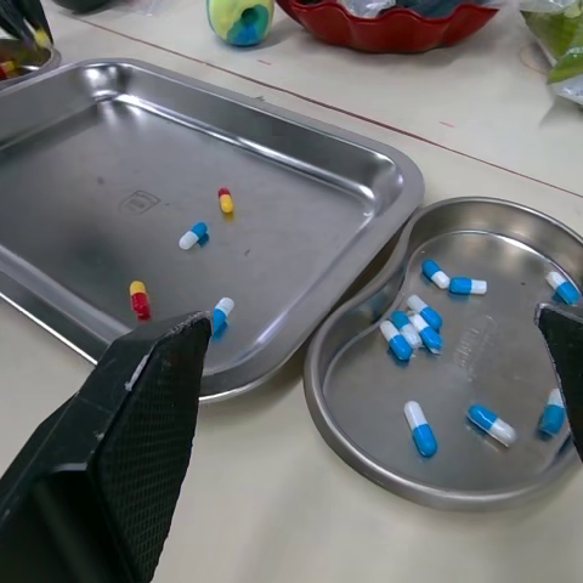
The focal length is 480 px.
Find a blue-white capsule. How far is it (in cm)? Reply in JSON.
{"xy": [423, 436], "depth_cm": 18.7}
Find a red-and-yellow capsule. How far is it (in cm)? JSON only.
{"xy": [140, 300], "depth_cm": 23.5}
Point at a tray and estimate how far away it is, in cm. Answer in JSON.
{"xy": [493, 363], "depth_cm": 22.0}
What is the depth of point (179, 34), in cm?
47.7
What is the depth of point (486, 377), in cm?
21.5
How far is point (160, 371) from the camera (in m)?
0.07
